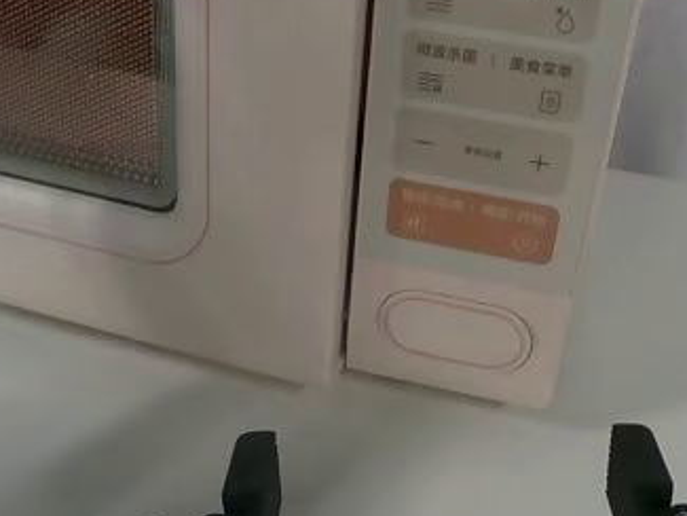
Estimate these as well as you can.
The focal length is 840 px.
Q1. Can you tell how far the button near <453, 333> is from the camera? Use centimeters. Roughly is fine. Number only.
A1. 31

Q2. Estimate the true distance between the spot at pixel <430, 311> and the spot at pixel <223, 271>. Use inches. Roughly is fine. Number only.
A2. 3

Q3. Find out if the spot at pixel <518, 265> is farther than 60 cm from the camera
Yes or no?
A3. no

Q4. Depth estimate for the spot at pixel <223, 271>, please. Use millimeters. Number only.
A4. 330

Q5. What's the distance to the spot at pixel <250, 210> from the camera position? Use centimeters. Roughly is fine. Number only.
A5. 31

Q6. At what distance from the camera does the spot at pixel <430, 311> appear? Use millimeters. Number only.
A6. 310

